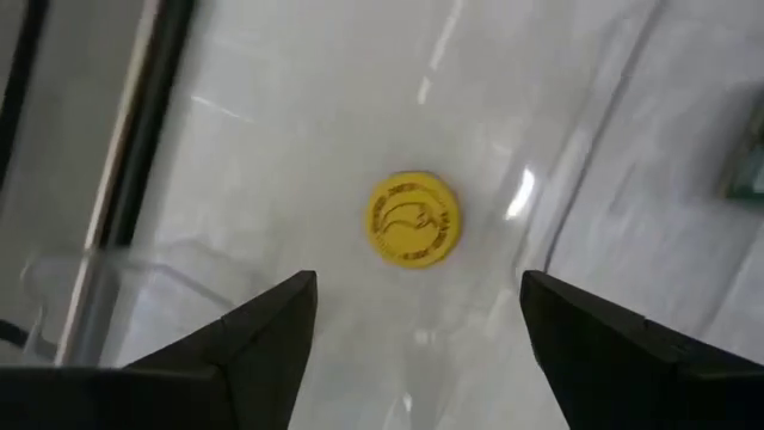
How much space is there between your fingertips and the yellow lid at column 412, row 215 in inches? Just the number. 3.1
